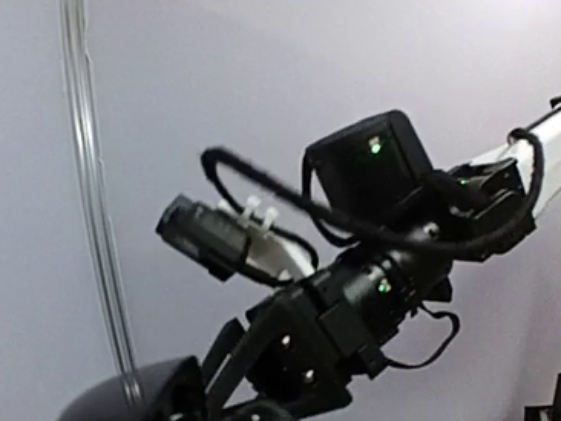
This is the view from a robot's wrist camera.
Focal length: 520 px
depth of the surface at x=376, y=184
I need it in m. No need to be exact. Around 0.31 m.
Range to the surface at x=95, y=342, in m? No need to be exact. Close to 0.88 m.
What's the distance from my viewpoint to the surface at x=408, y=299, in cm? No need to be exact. Its depth is about 30 cm.
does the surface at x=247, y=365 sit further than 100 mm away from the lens Yes.
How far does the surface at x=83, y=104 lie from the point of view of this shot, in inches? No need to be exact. I'd say 37 in.
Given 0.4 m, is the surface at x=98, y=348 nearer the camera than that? No.
